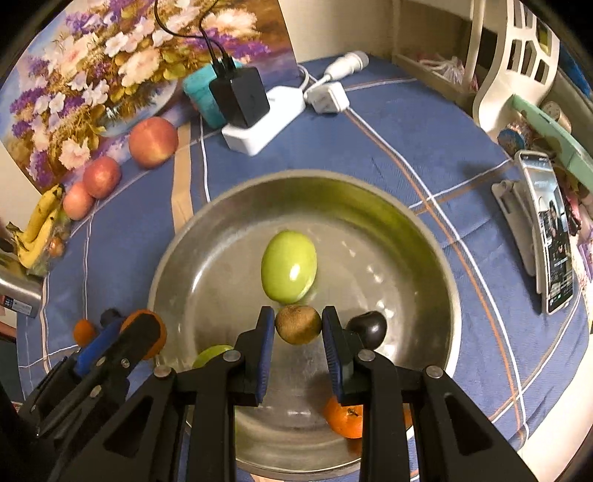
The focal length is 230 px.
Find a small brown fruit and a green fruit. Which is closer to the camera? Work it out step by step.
Small brown fruit: pixel (298, 324), depth ≈ 11.6 cm
Green fruit: pixel (289, 271), depth ≈ 14.6 cm
Comparison: 11.6 < 14.6
Answer: small brown fruit
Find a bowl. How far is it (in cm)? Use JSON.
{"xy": [426, 237], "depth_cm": 14.1}
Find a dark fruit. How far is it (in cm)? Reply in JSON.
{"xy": [368, 328], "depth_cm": 13.6}
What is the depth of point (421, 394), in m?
0.060
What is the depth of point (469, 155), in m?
0.199
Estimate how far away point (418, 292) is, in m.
0.149
